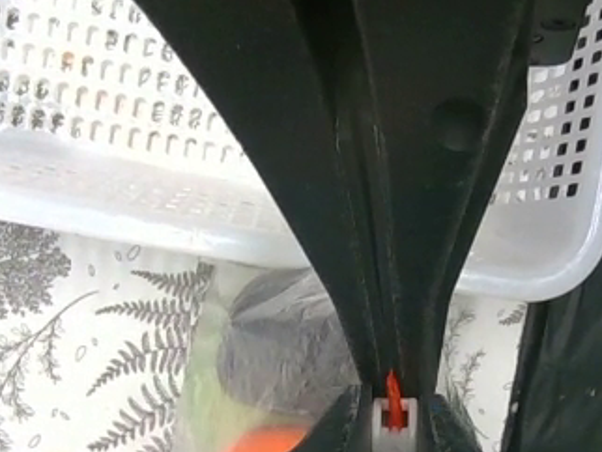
Looking at this photo, what's the depth of pixel <318, 213> in centimetres? Round it. Answer: 12 cm
is pixel <406, 344> behind pixel <186, 322> depth-wise Answer: nope
What distance separates pixel <157, 288> from pixel <186, 189> in centimetres? Round it. Answer: 5 cm
At what distance from the camera does pixel <186, 189> appear in centimetres? Round it. Answer: 41 cm
Can you tell how far pixel <152, 305> is from the camera in centimetres? Round it. Answer: 40 cm
